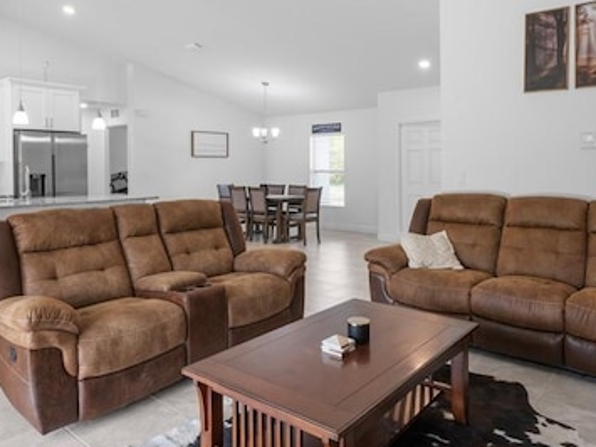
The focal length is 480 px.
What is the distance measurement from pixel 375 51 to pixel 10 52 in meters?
5.10

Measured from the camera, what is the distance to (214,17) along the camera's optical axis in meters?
5.83

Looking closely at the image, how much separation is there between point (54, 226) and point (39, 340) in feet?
2.89

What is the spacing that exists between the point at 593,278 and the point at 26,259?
343 centimetres

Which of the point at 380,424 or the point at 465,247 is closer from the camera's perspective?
the point at 380,424

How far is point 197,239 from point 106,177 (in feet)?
19.2

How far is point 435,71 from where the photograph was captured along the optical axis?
656 centimetres

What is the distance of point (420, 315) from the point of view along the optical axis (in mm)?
2543

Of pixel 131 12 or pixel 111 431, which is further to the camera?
pixel 131 12

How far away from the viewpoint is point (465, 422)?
7.72 ft

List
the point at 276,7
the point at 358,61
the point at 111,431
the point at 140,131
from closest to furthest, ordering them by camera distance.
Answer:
1. the point at 111,431
2. the point at 276,7
3. the point at 358,61
4. the point at 140,131

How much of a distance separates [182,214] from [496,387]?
90.9 inches

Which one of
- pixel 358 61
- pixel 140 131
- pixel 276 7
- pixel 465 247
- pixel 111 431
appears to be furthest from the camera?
pixel 140 131

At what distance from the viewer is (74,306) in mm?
2770

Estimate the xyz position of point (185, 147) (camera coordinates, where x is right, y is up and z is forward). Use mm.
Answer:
(-2076, 1431, 8790)

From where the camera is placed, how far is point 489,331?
313 centimetres

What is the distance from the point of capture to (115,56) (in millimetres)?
7724

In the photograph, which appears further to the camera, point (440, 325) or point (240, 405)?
point (440, 325)

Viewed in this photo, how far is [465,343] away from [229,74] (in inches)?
264

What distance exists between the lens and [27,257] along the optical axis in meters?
2.70

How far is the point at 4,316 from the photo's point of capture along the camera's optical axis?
7.53 ft

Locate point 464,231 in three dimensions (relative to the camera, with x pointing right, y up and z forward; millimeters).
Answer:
(1287, -46, 3756)

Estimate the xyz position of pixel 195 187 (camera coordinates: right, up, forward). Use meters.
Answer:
(-1.94, 0.71, 9.07)
